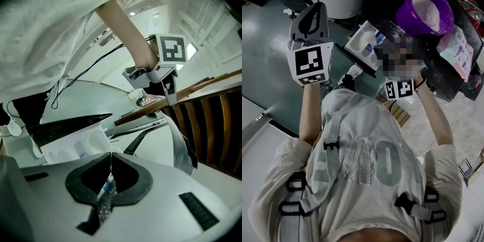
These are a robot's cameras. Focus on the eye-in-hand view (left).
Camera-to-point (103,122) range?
152.3 cm
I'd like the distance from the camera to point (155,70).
12.1 cm
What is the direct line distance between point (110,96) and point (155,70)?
222.5 cm
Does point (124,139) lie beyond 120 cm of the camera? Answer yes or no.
no
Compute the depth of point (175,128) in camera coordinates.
45.2 cm
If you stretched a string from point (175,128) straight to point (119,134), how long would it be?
48.3 cm
